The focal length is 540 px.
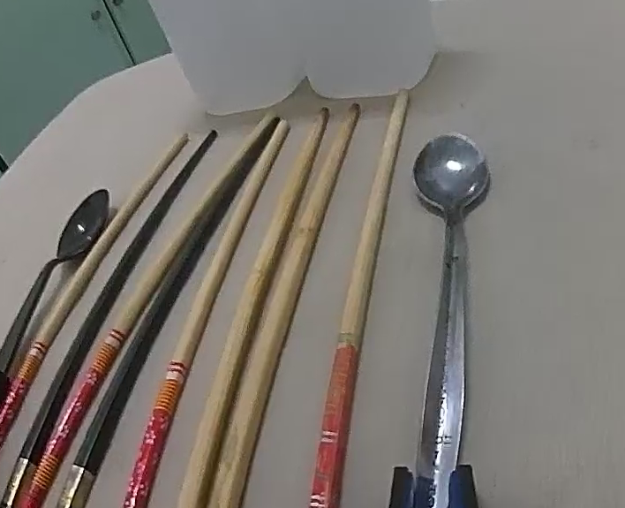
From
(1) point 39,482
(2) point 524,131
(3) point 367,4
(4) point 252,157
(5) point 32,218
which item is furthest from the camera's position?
(5) point 32,218

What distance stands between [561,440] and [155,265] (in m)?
0.169

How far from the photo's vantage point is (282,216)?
213mm

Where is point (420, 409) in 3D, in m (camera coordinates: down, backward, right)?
(0.041, -0.136, 0.028)

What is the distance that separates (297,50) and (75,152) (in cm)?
20.1

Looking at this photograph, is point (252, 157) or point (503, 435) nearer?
point (503, 435)

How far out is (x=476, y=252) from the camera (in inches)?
6.68

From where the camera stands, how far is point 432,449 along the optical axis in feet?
0.410

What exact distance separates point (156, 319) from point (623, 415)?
160 millimetres

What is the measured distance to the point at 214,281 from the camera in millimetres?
201

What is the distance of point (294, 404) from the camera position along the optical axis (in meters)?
0.151

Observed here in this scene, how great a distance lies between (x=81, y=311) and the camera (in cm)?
22.8

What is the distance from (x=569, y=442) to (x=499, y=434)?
18 mm

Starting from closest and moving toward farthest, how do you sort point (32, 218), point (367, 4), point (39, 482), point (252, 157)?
point (39, 482), point (367, 4), point (252, 157), point (32, 218)

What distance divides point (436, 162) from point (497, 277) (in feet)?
0.175

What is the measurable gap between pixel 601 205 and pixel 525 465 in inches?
3.92

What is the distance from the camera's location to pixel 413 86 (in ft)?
0.882

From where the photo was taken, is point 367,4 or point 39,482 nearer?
point 39,482

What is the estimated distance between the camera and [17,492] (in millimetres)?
162

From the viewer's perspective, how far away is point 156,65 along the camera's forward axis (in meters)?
0.466

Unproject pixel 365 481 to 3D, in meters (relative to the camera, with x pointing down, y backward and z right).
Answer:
(0.056, -0.127, 0.012)

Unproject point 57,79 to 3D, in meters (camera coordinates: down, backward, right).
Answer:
(-0.513, -1.377, -0.743)

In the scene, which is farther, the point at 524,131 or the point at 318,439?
the point at 524,131
